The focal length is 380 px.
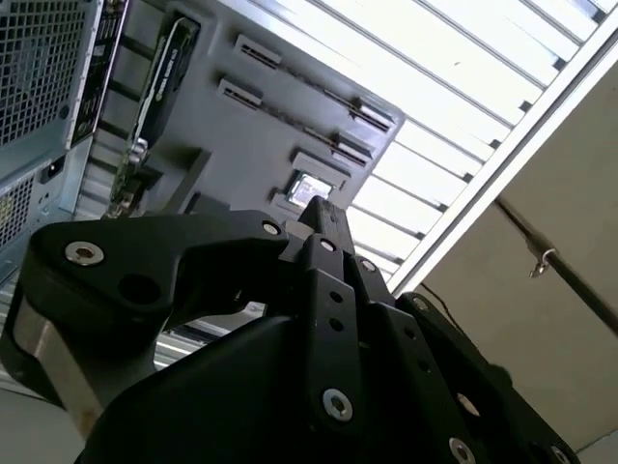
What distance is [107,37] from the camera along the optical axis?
280 mm

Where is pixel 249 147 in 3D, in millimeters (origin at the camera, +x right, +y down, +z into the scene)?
(-54, -78, 354)

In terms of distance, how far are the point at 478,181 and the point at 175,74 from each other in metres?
0.297

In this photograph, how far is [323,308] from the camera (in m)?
0.084

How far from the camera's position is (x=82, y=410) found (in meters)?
0.062

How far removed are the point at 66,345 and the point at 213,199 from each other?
1.066 ft

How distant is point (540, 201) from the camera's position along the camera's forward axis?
4.175 feet

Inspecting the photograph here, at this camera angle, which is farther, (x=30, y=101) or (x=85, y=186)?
(x=85, y=186)

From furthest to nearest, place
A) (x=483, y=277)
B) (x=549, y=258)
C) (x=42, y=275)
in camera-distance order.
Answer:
(x=483, y=277), (x=549, y=258), (x=42, y=275)

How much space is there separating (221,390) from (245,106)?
305 mm

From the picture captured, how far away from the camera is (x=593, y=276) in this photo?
146.2 cm

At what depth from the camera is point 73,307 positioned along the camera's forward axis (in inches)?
2.53

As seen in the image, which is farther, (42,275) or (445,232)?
(445,232)

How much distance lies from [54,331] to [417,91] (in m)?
0.336

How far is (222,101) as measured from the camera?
13.04 inches

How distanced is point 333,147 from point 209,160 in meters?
0.117

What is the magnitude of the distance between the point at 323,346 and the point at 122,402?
3.5 cm

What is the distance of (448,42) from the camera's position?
0.316m

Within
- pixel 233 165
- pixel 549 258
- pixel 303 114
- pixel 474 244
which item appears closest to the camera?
pixel 303 114

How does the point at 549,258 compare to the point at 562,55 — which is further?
the point at 549,258

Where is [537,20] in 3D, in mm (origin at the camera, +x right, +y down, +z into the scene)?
(187, -172, 309)

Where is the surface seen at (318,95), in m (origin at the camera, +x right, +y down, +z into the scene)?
(0.009, -0.117, 0.330)

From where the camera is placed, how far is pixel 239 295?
10.8 cm
